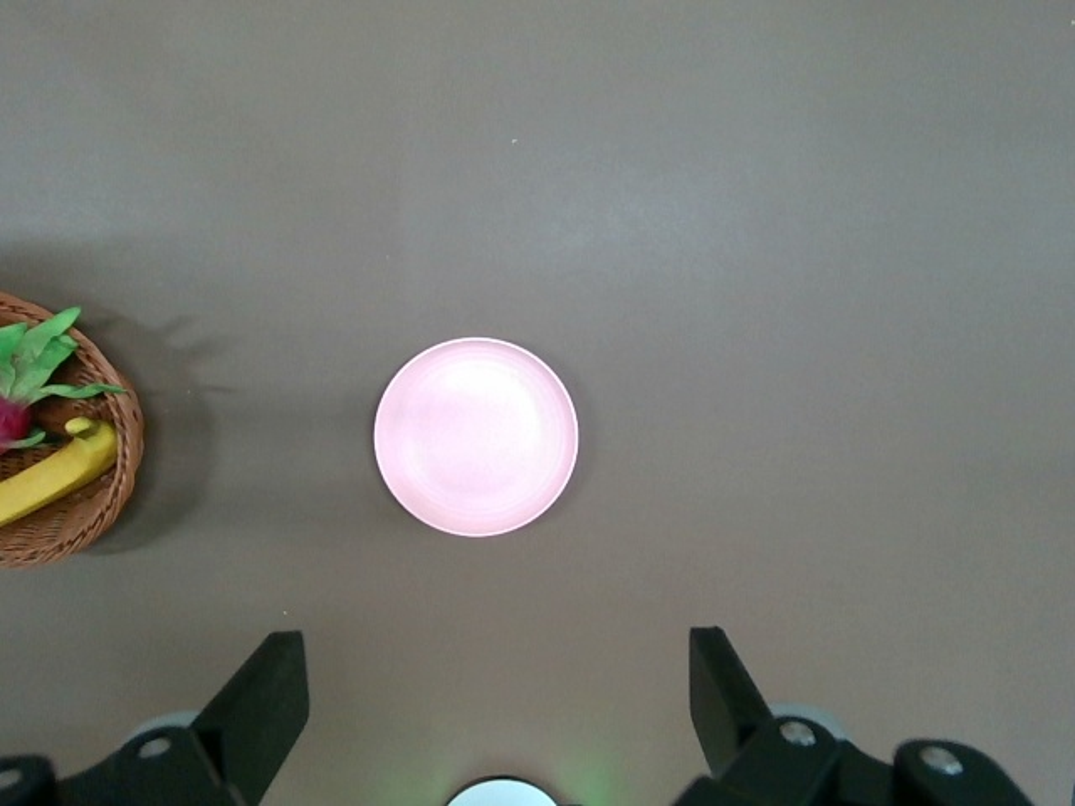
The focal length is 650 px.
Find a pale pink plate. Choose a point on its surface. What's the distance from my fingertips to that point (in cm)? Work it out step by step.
Where the fingertips would meet: at (498, 642), depth ≈ 16.4 cm
Pale pink plate: at (476, 429), depth ≈ 64.6 cm
Ahead = object depth - fingertip depth = 64.6 - 16.4 = 48.2 cm
Right of the fingertips ≈ -5.4 cm
Down from the fingertips ≈ -3.7 cm
Distance = √(ahead² + right² + down²) = √(48.2² + (-5.4)² + (-3.7)²) = 48.6 cm
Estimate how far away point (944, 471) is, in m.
0.686
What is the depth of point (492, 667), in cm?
69.3
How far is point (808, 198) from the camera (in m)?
0.636
